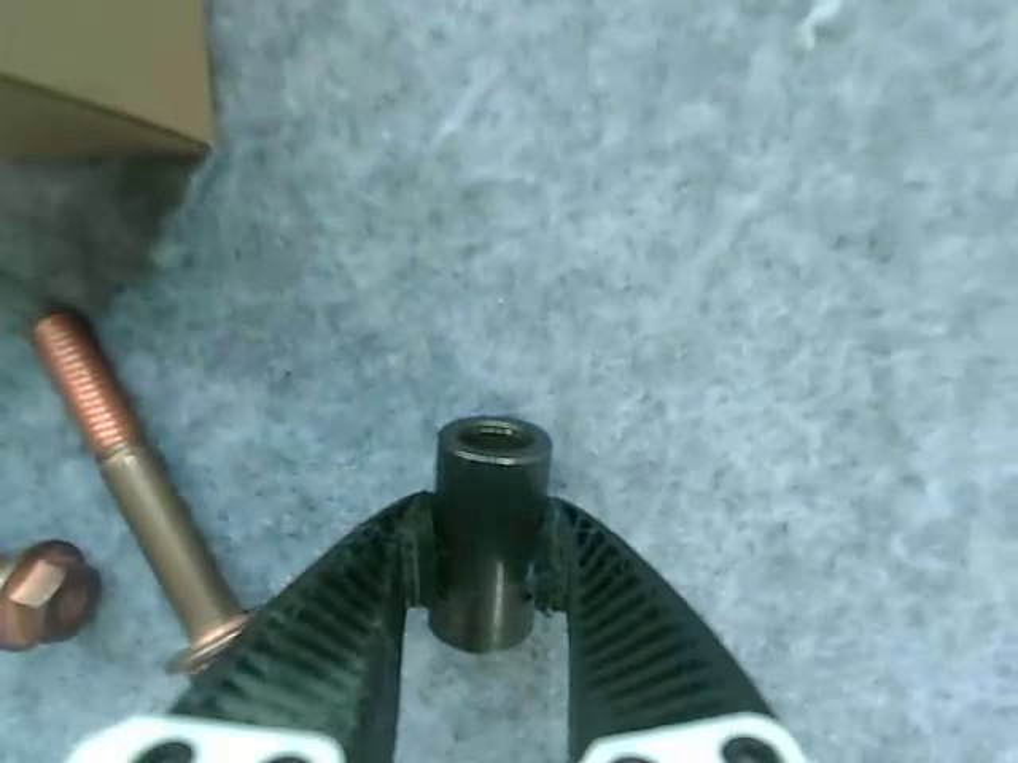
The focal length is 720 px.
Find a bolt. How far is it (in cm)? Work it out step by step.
Pixel: (48, 580)
Edge pixels: (50, 541), (50, 642)
Size in the image = 642 − 541 = 101 px
Real size ≈ 1.8 cm
Depth = focal length × real size ÷ size in the image = 720 × 1.8 ÷ 101 = 12.8 cm
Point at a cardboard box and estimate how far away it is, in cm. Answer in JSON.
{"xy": [104, 78], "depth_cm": 9.6}
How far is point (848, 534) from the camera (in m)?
0.12
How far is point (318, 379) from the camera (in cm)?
12.9
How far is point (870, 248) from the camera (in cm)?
11.6
